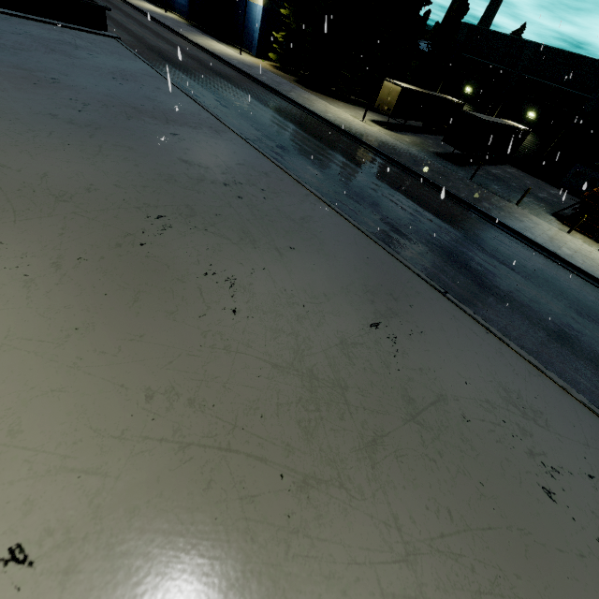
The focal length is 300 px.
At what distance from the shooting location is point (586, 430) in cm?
147

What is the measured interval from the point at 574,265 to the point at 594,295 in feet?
7.17

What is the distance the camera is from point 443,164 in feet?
82.4

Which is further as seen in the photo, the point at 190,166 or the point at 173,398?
the point at 190,166

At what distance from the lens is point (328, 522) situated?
0.90 meters

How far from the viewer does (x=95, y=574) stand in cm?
70

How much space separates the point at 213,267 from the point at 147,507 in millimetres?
1063

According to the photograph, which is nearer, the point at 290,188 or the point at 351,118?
the point at 290,188

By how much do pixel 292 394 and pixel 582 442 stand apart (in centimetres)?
141

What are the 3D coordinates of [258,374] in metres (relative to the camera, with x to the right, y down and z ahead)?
(-0.16, 0.30, 1.19)

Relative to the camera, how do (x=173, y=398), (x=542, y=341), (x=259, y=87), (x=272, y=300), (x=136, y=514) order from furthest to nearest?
(x=259, y=87)
(x=542, y=341)
(x=272, y=300)
(x=173, y=398)
(x=136, y=514)

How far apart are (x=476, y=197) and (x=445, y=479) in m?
23.1

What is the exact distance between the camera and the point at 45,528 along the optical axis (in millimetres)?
730

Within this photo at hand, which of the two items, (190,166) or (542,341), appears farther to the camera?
(542,341)

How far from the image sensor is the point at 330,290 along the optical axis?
1709 millimetres

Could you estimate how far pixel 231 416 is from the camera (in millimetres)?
1048

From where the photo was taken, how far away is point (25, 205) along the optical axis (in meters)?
1.52

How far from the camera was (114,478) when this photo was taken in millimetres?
835

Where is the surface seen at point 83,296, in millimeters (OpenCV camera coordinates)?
(-887, -13, 1231)

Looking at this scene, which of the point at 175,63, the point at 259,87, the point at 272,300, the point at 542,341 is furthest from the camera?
the point at 259,87

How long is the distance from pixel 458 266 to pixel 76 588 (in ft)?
45.0

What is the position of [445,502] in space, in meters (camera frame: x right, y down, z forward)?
(0.50, 0.70, 1.04)

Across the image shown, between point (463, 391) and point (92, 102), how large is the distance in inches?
146
